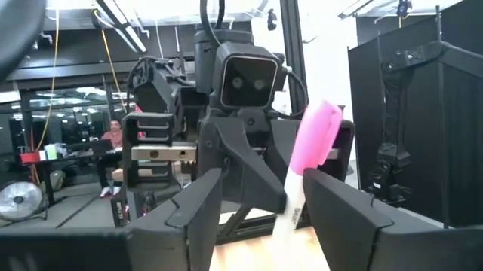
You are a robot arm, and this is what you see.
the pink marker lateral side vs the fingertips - right
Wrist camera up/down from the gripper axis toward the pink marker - up
